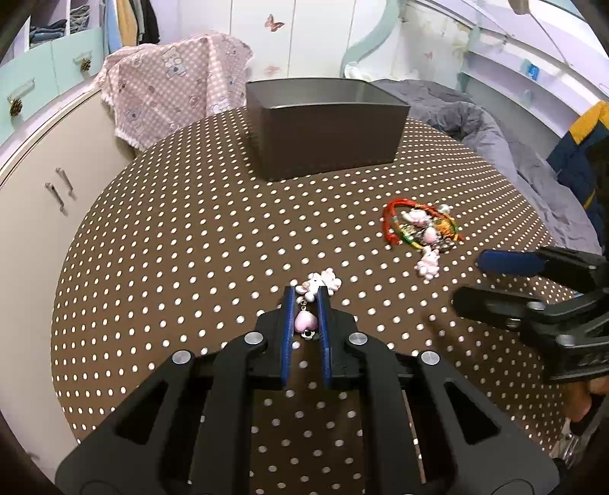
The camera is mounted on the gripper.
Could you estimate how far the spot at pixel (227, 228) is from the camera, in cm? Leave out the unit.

15.8

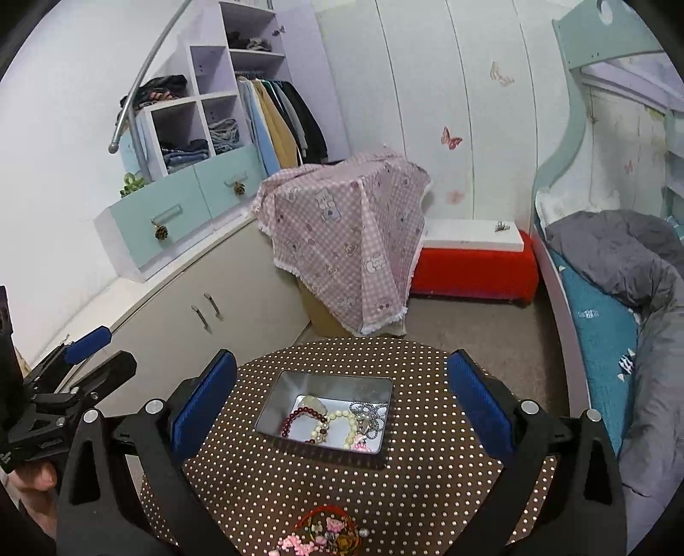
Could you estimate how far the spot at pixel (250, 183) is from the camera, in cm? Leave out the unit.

107.5

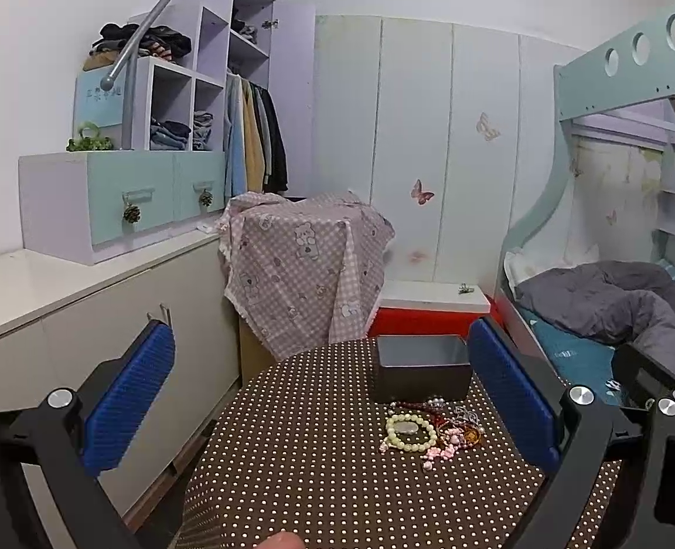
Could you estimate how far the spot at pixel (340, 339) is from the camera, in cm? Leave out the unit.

123.3

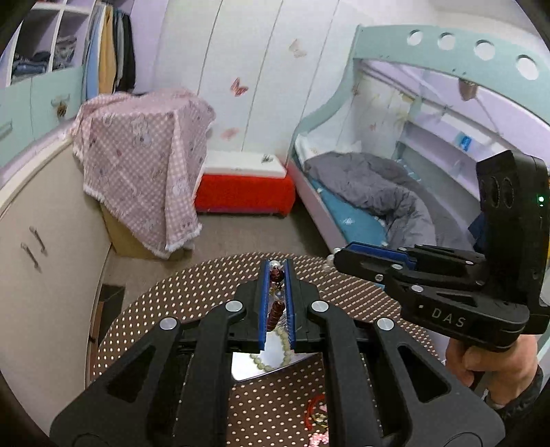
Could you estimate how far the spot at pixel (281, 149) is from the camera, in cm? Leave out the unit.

162.9

